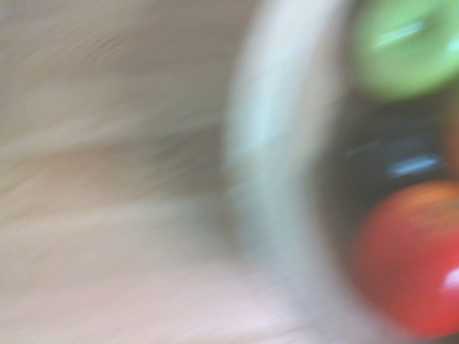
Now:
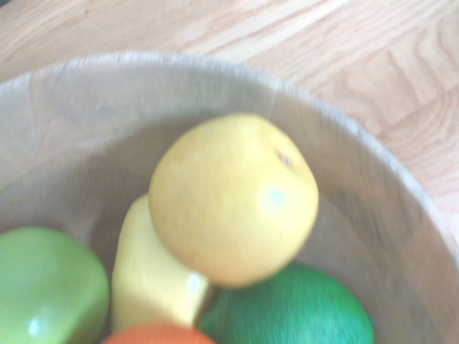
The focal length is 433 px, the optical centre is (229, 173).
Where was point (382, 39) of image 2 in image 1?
out of view
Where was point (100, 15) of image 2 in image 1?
out of view
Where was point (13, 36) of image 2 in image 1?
out of view
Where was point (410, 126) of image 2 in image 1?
out of view
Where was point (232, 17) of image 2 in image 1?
out of view
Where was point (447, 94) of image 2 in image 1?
out of view
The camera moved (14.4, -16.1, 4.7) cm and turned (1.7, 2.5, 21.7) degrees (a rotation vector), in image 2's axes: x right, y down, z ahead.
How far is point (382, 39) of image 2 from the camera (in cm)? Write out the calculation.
In image 1: out of view, so can't triangulate
Estimated depth ≈ 33.2 cm
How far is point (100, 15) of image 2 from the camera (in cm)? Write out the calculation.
In image 1: out of view, so can't triangulate
Estimated depth ≈ 34.7 cm
